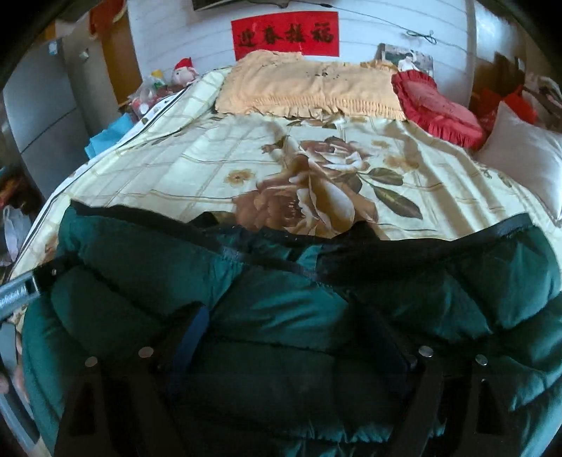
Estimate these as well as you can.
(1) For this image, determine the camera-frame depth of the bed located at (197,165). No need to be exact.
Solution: 32 cm.
